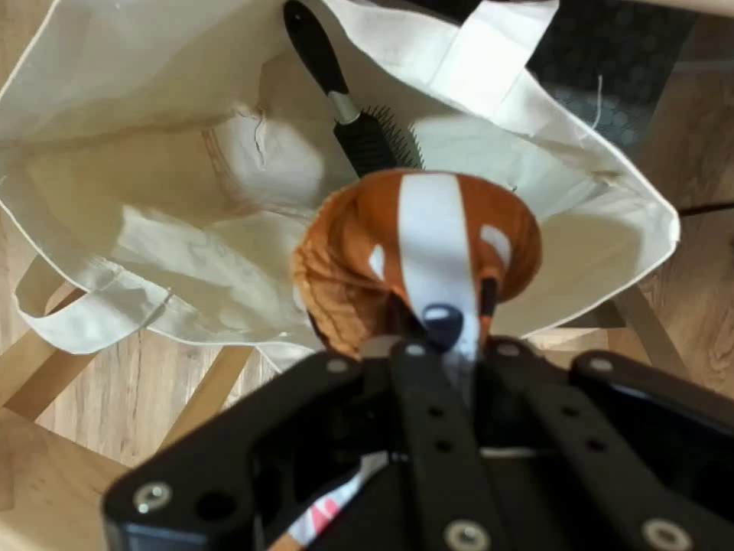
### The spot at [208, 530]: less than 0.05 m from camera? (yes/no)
no

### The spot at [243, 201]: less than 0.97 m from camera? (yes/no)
yes

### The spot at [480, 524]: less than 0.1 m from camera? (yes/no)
yes

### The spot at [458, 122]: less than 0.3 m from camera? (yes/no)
no

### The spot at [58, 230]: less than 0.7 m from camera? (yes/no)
yes

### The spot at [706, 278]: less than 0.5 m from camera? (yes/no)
no

